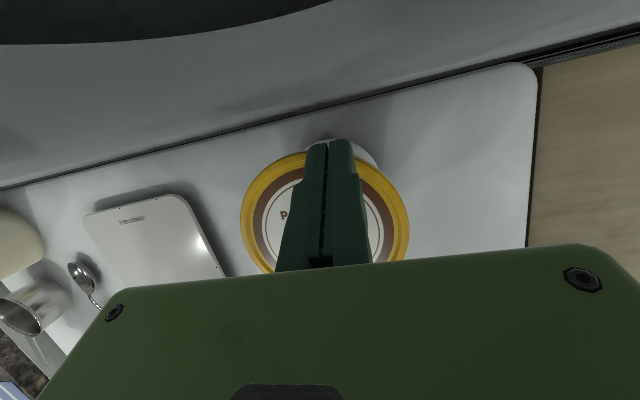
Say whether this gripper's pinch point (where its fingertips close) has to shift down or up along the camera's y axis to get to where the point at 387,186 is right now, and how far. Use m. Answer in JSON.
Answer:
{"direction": "down", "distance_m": 0.027}

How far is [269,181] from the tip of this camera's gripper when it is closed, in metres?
0.048

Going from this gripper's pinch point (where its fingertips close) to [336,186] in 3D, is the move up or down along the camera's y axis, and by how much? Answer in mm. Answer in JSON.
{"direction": "down", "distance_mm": 30}

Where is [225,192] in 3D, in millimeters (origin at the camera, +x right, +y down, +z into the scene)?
(-115, -9, 287)

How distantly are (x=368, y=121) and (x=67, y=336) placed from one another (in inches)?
27.13

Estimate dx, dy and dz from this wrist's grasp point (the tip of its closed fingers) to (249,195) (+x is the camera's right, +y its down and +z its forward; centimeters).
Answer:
(-5.5, 3.2, 1.4)

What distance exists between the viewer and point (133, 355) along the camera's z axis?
0.048 meters

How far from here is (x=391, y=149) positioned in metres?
0.239

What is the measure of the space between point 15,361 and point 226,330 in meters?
0.748

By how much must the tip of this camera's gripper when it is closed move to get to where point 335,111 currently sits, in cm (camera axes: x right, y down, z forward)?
(0.7, -5.3, 9.1)

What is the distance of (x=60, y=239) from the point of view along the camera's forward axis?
362 millimetres

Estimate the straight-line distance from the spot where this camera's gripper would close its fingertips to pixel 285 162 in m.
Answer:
0.031

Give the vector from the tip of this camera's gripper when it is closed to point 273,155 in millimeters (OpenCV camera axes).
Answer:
(-59, -14, 118)

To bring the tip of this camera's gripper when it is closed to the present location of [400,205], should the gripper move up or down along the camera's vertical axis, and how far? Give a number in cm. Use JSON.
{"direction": "down", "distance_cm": 3.8}

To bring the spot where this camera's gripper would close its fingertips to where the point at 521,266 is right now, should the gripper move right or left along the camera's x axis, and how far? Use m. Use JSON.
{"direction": "right", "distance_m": 0.027}

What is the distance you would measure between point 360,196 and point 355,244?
23 millimetres

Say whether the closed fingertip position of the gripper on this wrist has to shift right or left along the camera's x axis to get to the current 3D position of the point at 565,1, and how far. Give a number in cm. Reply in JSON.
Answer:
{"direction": "right", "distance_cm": 2.9}

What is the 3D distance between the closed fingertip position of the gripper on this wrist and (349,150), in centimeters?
3.5

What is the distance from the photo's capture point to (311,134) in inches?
9.66

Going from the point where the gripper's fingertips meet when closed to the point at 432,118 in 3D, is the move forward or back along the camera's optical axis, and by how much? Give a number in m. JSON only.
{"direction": "forward", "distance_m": 0.081}
